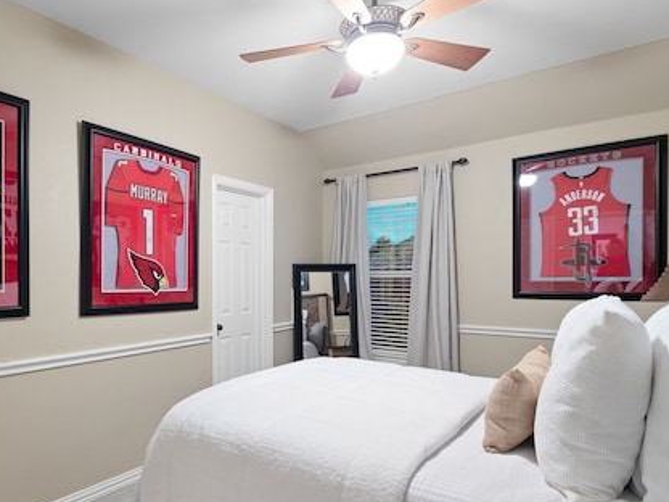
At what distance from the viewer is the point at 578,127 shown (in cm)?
362

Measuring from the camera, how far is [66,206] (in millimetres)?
2206

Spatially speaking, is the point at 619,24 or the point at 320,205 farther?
the point at 320,205

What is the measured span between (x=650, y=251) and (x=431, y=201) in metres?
1.52

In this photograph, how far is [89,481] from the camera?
85.7 inches

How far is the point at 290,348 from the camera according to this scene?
13.1 feet

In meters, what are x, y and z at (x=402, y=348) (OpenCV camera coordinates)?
(0.61, 0.93, 4.17)

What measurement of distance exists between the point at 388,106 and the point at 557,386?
291 cm

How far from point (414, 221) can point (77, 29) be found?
9.88 ft

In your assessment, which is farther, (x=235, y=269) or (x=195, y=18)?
(x=235, y=269)

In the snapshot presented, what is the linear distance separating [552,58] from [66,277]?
323 centimetres

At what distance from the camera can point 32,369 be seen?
6.44ft

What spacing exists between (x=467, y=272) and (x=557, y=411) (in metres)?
2.72

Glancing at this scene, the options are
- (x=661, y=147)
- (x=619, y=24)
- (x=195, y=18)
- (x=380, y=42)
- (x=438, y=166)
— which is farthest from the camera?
(x=438, y=166)

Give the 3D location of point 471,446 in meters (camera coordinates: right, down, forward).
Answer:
(0.44, 0.65, 1.47)

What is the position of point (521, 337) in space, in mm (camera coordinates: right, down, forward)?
(1439, 699, 3655)

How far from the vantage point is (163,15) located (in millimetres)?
2258

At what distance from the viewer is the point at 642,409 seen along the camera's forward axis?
116cm

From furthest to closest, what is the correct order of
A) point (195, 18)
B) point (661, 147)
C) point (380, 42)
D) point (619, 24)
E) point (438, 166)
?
point (438, 166) → point (661, 147) → point (619, 24) → point (195, 18) → point (380, 42)

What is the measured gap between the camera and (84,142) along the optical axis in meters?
2.30

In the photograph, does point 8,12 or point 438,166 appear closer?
point 8,12

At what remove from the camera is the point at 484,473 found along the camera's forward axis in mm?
1260

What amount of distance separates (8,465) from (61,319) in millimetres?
762
